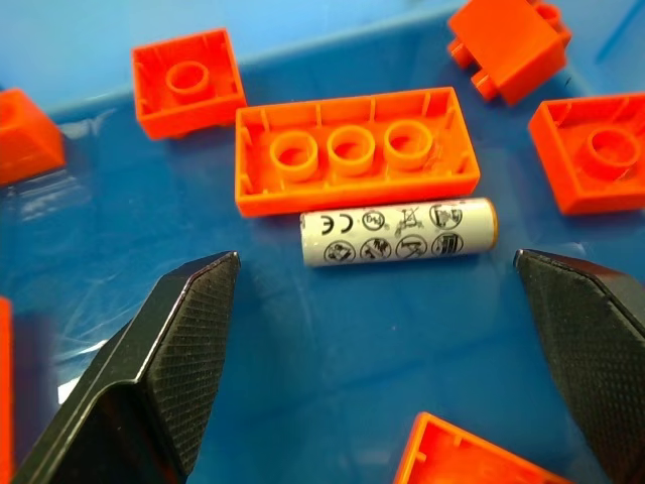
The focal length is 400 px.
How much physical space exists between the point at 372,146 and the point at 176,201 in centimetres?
6.0

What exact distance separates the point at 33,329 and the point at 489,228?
12.1 cm

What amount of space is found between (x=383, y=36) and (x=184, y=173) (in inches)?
3.37

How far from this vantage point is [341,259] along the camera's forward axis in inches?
4.04

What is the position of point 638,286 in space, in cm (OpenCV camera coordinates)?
(5.7, 0.8, 7.0)

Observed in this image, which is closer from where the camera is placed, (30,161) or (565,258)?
(565,258)

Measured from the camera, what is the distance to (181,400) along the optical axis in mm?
66

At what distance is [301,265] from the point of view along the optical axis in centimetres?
11.1

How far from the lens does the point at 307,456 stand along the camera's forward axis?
0.090 metres

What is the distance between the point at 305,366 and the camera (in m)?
0.099

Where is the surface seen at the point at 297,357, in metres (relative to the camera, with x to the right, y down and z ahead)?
(-0.005, 0.029, 0.100)

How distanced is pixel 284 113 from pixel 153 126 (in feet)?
0.129

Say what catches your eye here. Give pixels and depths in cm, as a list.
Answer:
- long orange brick (354,149): 11.3 cm

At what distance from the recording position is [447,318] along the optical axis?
10.3 cm

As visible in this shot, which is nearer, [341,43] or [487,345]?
[487,345]

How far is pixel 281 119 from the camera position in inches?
4.49

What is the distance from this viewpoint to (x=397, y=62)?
13.8 cm
